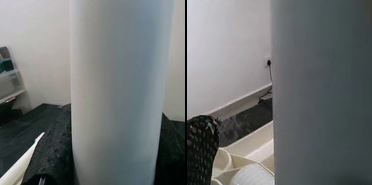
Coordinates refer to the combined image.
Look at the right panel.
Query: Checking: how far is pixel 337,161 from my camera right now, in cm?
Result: About 6.5 cm from the camera.
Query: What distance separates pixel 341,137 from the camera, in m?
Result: Somewhere near 0.063 m.
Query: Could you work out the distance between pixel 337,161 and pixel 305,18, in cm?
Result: Looks like 4.1 cm.
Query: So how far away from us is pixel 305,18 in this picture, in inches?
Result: I'd estimate 2.2 in.
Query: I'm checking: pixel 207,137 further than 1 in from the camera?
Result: Yes
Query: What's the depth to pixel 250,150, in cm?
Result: Depth: 30.5 cm.
